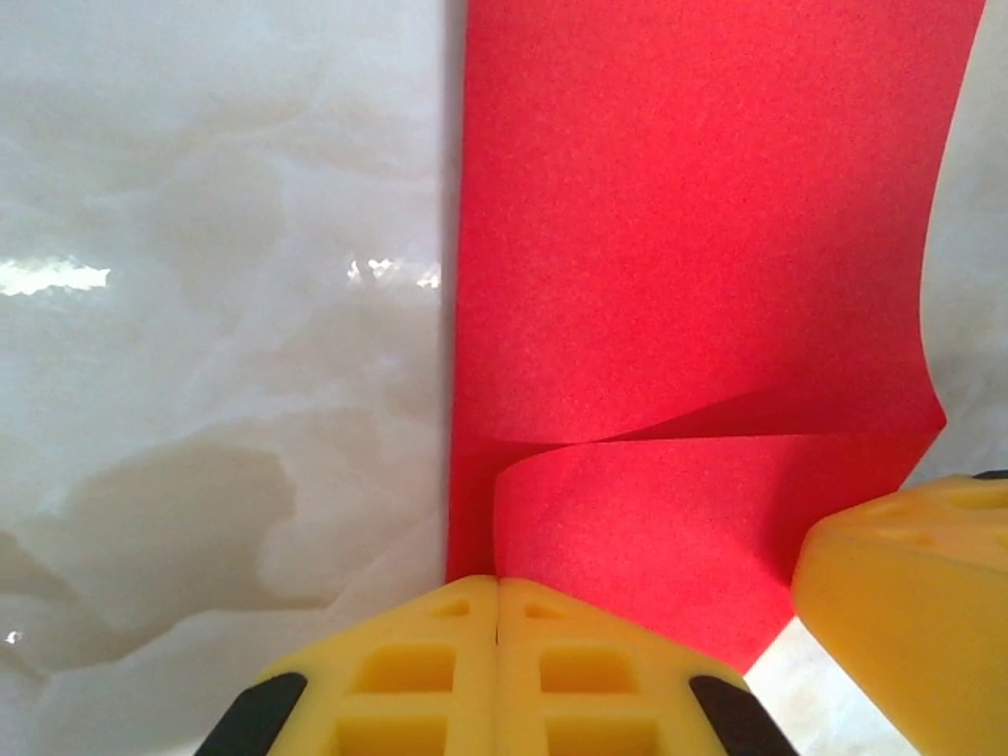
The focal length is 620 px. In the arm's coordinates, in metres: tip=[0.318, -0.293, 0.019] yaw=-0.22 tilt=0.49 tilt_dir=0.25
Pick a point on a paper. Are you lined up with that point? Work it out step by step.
Paper: pixel (693, 237)
Spot straight below the gripper: (490, 598)
Error right in the picture: about 0.034 m
Error up in the picture: about 0.055 m
Picture right, in the arm's axes = (cos(yaw), sin(yaw)) = (cos(-0.22), sin(-0.22)) = (0.976, -0.218)
Picture up, in the arm's axes = (-sin(yaw), cos(yaw)) = (0.218, 0.976)
Move = error right * picture right + error up * picture up = 0.034 * (0.976, -0.218) + 0.055 * (0.218, 0.976) = (0.045, 0.046) m
Goal = tip + move = (0.318, -0.293) + (0.045, 0.046) = (0.363, -0.247) m
Length of the move = sqrt(0.045^2 + 0.046^2) = 0.064 m
Lined up (within 0.02 m)? 0.064 >= 0.02, so no
